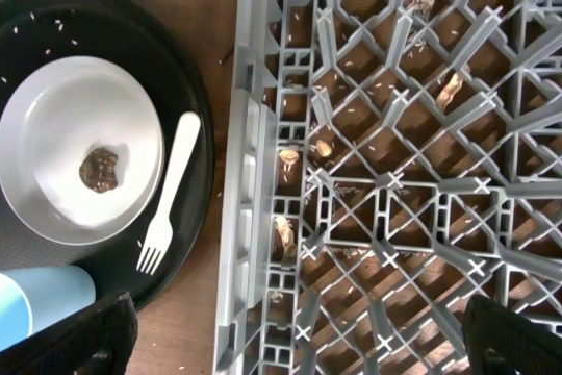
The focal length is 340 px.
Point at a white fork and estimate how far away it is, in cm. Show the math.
Pixel: (159, 230)
Opposite edges: (147, 272), (194, 113)
Size in pixels = √((194 - 147)² + (272 - 113)²) = 166 px
Actual size ≈ 16.4 cm
Depth = focal length · actual size / size in pixels = 340 · 16.4 / 166 = 33.6 cm
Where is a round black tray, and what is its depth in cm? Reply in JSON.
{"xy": [111, 31], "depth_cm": 35.1}
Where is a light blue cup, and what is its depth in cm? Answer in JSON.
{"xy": [0, 292], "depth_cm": 29.6}
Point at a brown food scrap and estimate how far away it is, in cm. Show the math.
Pixel: (97, 177)
Opposite edges: (98, 148), (98, 192)
Size in pixels = 192 - 148 = 44 px
Actual size ≈ 4.5 cm
Depth = focal length · actual size / size in pixels = 340 · 4.5 / 44 = 34.8 cm
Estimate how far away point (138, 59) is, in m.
0.34
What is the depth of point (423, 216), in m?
0.29
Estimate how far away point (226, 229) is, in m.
0.23
